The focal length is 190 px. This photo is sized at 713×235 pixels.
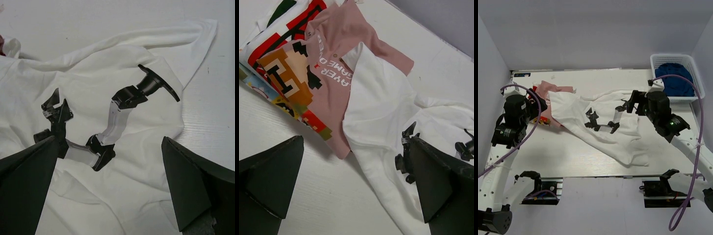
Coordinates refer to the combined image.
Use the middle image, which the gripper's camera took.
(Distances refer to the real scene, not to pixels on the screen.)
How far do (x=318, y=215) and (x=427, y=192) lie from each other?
32.7 cm

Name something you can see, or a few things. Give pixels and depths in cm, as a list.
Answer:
- printed t-shirt (283, 63): 28.6 cm
- pink t-shirt (334, 63): 34.6 cm

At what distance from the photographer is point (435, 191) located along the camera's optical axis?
0.311 feet

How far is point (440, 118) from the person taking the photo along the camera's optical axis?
1.787ft

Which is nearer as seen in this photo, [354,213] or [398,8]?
[354,213]

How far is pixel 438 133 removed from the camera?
52.9 centimetres

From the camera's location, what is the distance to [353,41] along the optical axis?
0.374m

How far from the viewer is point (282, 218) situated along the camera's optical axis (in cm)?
11.5

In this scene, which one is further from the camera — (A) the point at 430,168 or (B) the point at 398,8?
(B) the point at 398,8

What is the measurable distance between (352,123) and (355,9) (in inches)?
8.72

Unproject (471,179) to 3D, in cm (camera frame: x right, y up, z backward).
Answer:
(4.0, -2.2, -6.5)

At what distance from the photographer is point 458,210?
0.072 metres

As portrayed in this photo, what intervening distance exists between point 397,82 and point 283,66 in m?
0.209

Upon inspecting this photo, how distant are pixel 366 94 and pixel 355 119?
0.050m

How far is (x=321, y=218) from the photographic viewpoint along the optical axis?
376 millimetres

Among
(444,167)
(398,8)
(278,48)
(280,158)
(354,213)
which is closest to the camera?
(444,167)

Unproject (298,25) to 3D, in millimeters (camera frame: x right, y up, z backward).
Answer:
(-99, 158, -333)

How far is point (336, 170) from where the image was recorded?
1.324 ft
